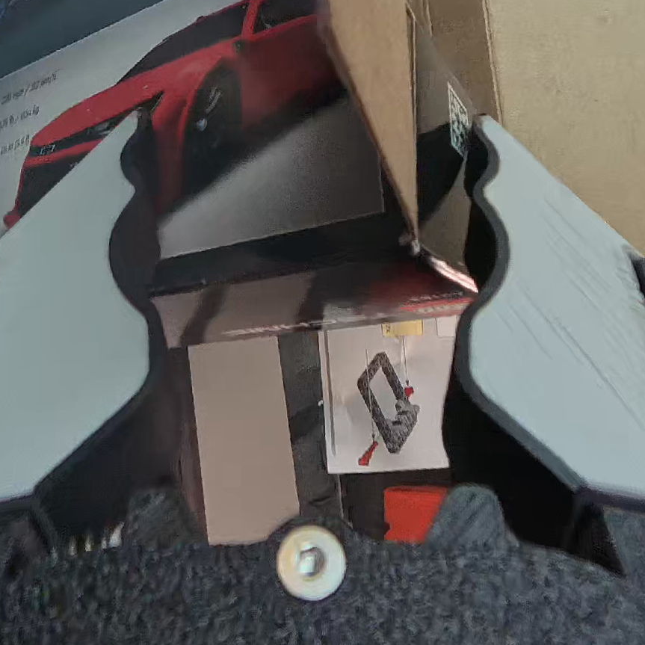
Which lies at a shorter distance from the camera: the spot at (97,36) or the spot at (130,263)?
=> spot at (130,263)
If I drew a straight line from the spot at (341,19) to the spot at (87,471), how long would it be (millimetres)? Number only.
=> 62
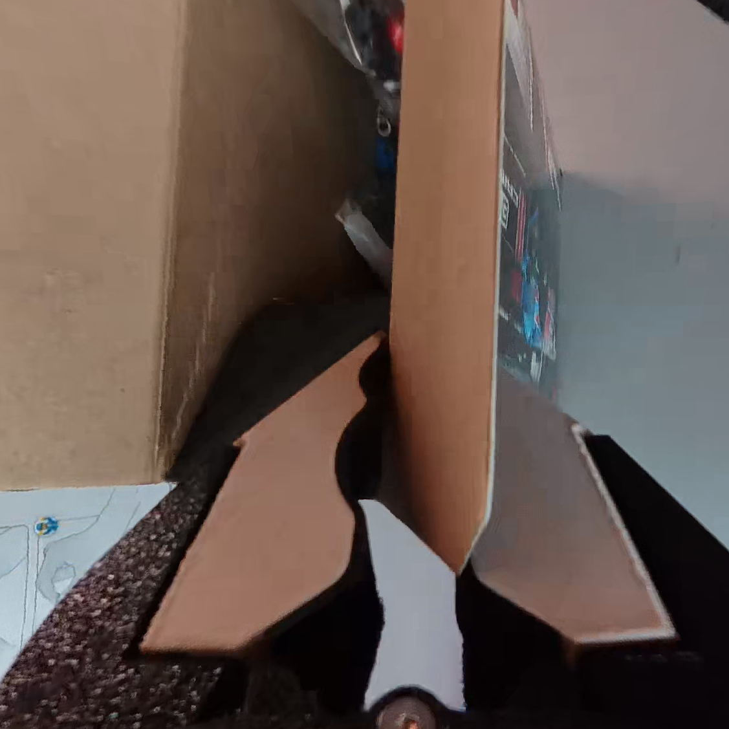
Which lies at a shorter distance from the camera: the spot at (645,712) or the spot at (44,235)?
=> spot at (645,712)
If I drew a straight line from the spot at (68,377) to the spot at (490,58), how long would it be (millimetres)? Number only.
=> 129
